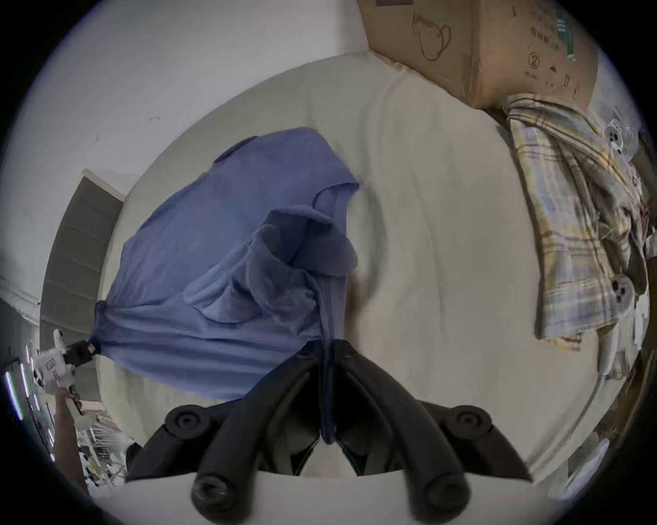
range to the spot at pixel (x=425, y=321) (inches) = 5.6
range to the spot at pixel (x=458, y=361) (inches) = 4.9
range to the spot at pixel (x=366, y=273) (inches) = 6.6
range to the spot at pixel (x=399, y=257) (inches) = 6.5
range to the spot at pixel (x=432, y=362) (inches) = 5.1
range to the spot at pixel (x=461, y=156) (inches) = 7.0
